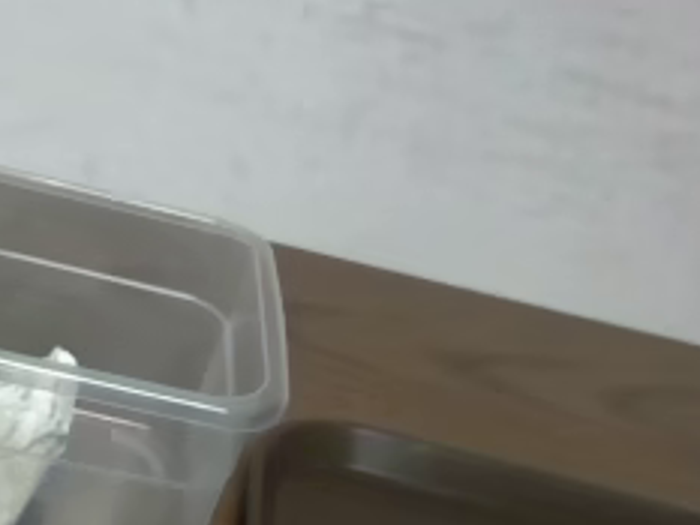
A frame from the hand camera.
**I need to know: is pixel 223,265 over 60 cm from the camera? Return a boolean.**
False

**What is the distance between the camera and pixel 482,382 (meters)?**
Pixel 482,382 sits about 0.554 m away.

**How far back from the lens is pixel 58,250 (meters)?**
Maybe 0.372 m.

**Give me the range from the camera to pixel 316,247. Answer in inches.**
Roughly 25.2 in.

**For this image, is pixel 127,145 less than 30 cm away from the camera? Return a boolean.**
False

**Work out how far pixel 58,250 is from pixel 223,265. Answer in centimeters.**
Around 6.5 cm.

